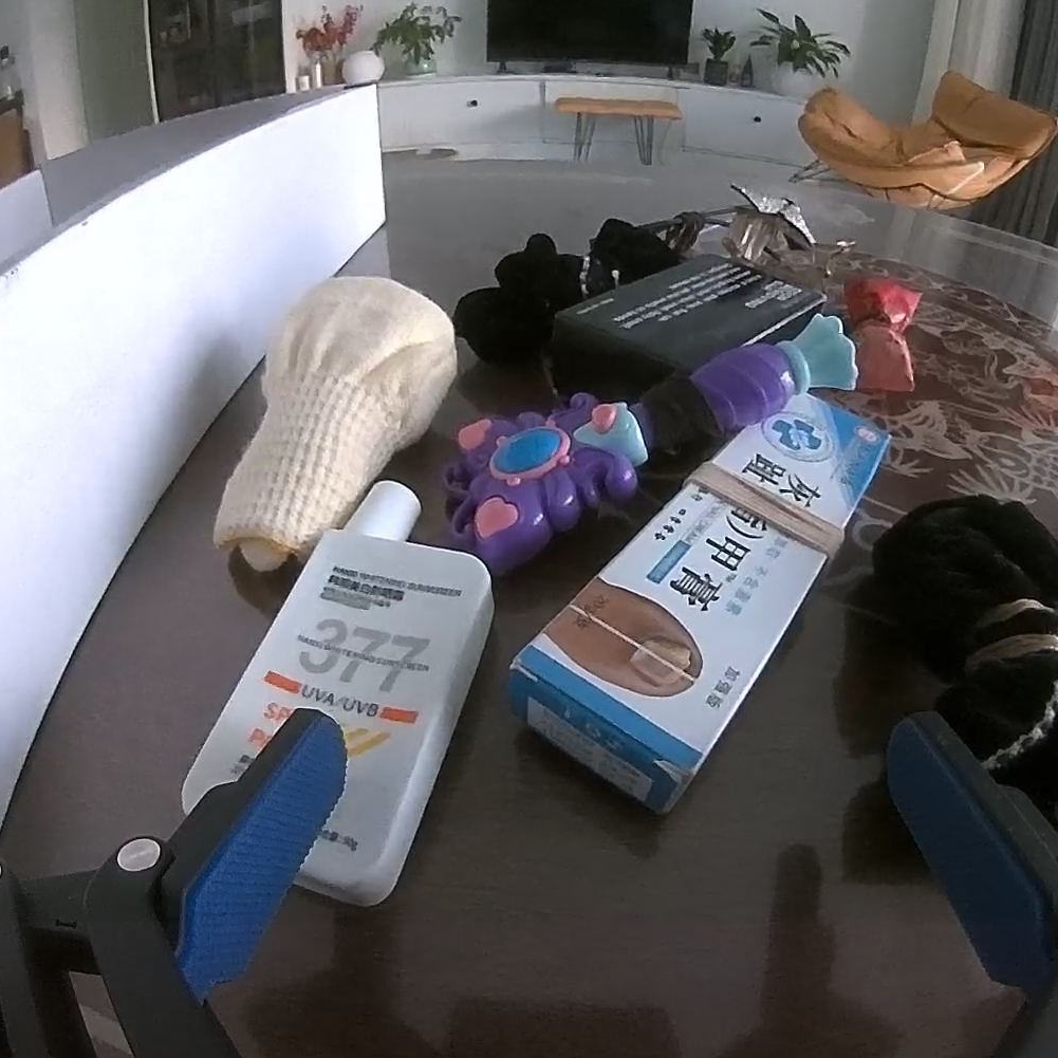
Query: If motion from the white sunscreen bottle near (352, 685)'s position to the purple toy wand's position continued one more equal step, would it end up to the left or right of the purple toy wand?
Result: right
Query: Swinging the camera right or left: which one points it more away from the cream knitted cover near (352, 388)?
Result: right
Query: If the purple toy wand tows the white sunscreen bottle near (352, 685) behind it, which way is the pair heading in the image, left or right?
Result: right
